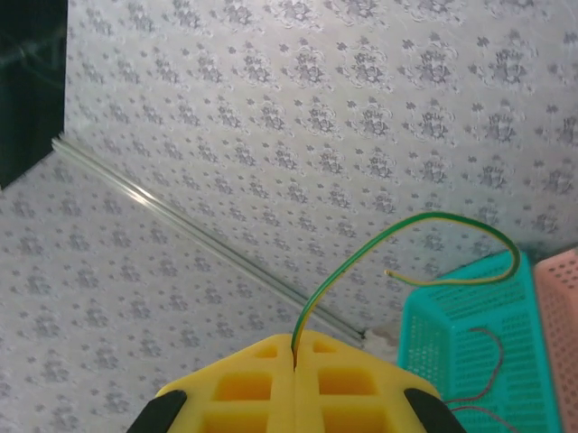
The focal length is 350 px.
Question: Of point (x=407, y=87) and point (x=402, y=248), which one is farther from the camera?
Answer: point (x=402, y=248)

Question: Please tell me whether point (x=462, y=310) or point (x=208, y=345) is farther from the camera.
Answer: point (x=208, y=345)

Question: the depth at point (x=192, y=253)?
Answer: 90.6 centimeters

